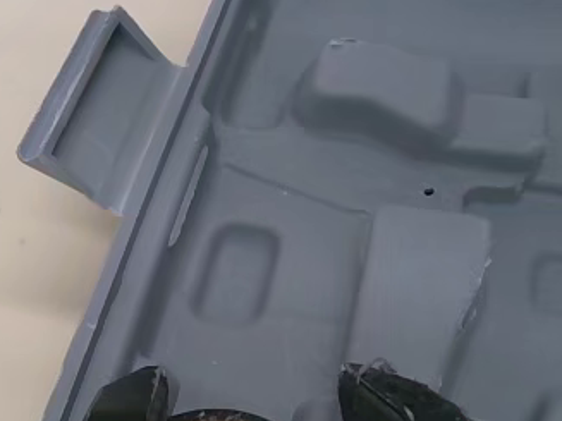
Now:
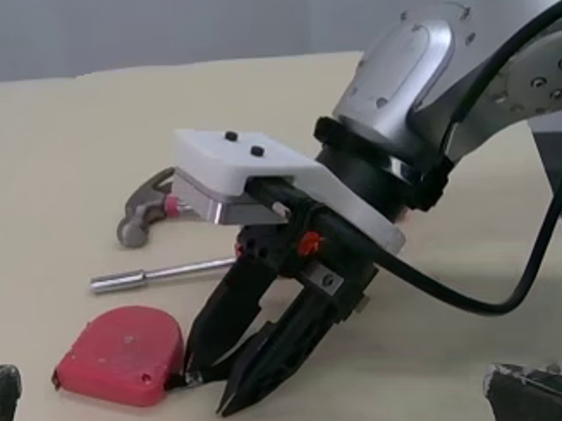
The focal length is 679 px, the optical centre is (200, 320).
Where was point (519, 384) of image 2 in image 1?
on the gripper
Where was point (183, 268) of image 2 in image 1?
out of view
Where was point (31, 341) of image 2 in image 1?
out of view
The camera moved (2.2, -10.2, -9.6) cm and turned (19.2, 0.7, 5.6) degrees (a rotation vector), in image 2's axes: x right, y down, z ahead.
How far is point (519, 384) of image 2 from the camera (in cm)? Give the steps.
Match in image 1: it moves with the camera, so can't triangulate
Depth ~ 9.3 cm
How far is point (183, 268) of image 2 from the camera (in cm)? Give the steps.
Match in image 1: out of view, so can't triangulate
Depth ~ 40.7 cm
